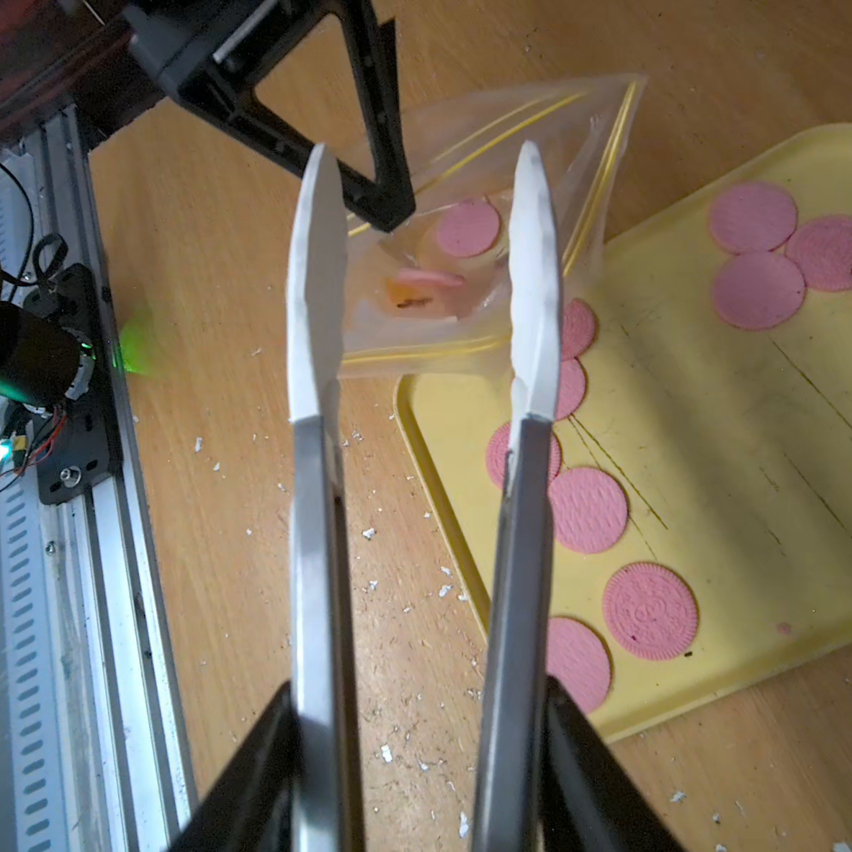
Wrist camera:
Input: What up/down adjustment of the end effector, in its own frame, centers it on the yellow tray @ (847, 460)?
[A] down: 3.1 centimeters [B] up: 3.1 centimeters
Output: [A]
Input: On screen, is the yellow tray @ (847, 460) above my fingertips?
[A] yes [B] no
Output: [A]
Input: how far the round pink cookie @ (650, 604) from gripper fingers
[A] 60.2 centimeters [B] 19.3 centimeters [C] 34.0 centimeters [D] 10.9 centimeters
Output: [B]
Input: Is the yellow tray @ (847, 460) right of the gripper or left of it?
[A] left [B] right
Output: [B]
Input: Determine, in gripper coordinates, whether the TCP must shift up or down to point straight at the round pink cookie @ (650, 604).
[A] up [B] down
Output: [B]
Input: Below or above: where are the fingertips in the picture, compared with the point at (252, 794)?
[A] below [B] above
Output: [B]
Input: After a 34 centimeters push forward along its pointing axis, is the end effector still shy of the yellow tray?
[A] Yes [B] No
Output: [B]
